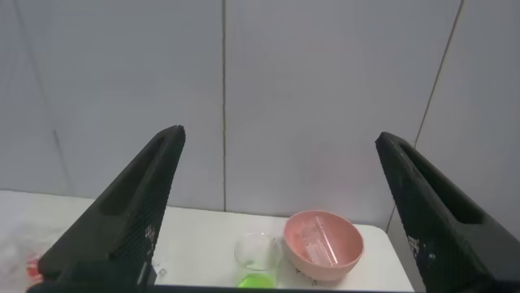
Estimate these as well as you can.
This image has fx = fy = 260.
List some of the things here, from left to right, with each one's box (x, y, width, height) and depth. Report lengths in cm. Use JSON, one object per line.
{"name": "clear plastic bag", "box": [0, 223, 64, 70], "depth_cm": 52.8}
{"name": "clear plastic cup", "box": [234, 234, 49, 54], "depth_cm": 53.6}
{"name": "pink bowl", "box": [284, 211, 80, 70], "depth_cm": 52.5}

